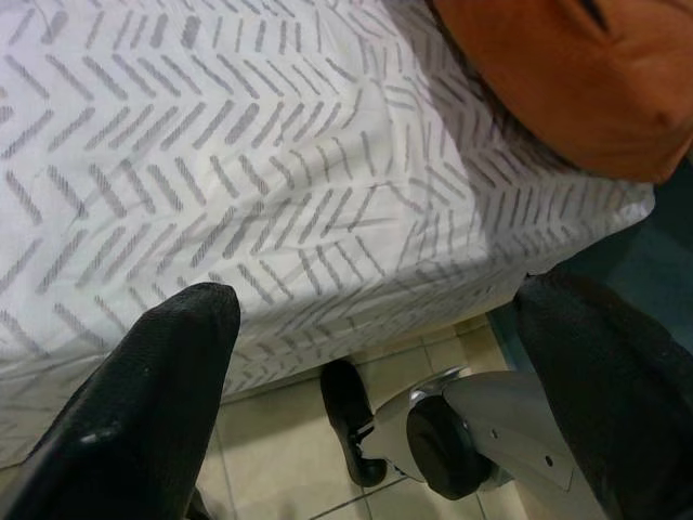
What distance is there between pixel [334, 449] and pixel [218, 146] in cm?
about 57.6 centimetres
How far into the scene is pixel [347, 37], counting from the camera in cm?
about 32.2 centimetres
Taking depth into account, what's the distance between pixel [347, 37] and pixel [518, 111] in cm?
about 14.0 centimetres
need distance pixel [120, 239] to pixel [417, 324]
(in cm)
about 27.4 centimetres
